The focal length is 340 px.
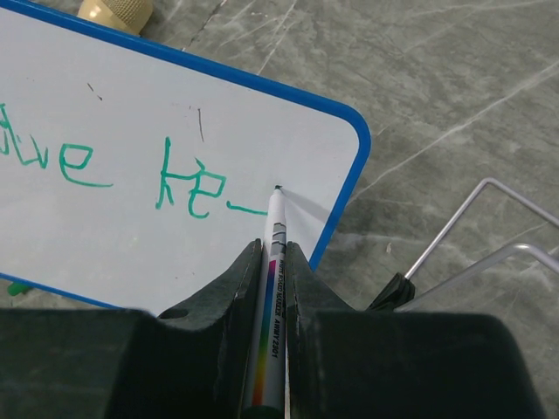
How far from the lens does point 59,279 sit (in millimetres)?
260

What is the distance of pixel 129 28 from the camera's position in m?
0.301

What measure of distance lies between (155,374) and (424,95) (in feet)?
0.955

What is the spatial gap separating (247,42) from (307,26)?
2.15 inches

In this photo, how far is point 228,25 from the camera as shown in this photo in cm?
31.2

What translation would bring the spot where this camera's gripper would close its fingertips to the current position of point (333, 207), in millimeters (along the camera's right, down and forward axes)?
(31, -19, 43)

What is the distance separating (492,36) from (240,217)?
249 millimetres

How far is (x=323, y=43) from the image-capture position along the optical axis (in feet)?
0.967

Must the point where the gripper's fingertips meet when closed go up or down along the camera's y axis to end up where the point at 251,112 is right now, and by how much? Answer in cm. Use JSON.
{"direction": "up", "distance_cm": 6.6}

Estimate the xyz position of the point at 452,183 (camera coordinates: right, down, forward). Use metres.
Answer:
(0.130, -0.019, 0.268)

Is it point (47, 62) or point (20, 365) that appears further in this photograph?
point (47, 62)

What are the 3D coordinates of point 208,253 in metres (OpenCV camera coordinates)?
(-0.052, 0.030, 0.226)

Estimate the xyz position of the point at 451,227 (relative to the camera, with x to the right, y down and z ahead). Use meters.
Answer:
(0.127, 0.015, 0.264)

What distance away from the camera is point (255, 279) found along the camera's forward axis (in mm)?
109

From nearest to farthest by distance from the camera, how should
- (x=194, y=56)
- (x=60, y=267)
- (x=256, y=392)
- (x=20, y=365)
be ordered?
(x=20, y=365) < (x=256, y=392) < (x=194, y=56) < (x=60, y=267)

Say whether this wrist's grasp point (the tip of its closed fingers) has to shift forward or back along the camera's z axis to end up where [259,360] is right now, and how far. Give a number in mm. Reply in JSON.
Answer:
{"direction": "back", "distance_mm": 65}

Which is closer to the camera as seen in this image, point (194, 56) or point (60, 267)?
point (194, 56)

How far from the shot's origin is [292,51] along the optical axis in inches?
11.77

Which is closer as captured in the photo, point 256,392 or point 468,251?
point 256,392

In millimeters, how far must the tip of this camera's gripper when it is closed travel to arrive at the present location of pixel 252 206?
57

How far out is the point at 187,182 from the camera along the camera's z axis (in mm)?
198

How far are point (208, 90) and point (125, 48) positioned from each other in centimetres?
4.3

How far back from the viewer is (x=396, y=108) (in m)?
0.280

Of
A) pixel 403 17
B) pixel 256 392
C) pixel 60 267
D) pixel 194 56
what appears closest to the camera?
pixel 256 392

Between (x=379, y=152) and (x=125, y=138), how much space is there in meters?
0.188

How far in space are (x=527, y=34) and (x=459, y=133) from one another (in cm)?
9.4

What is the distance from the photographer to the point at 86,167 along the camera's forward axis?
7.95 inches
